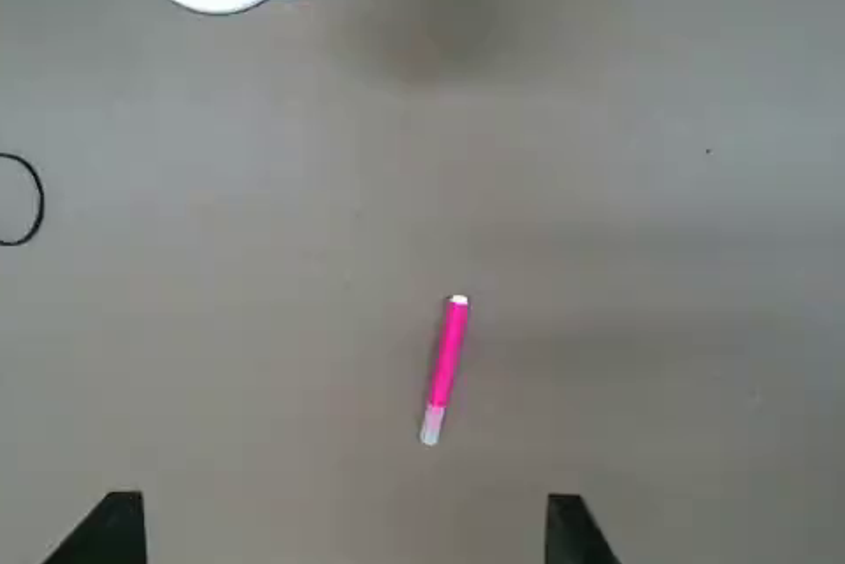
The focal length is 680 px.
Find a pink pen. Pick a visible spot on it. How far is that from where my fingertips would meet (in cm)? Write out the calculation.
Where the fingertips would meet: pixel (350, 505), depth: about 15.6 cm
Pink pen: pixel (443, 369), depth: about 58.1 cm
Ahead = object depth - fingertip depth = 58.1 - 15.6 = 42.5 cm
Right of the fingertips: about 5.7 cm
Down from the fingertips: about 2.2 cm
Total distance = sqrt(ahead^2 + right^2 + down^2) = sqrt(42.5^2 + 5.7^2 + 2.2^2) = 42.9 cm
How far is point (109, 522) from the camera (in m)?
0.124
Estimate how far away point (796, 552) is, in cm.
61.9
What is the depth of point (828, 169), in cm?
57.2
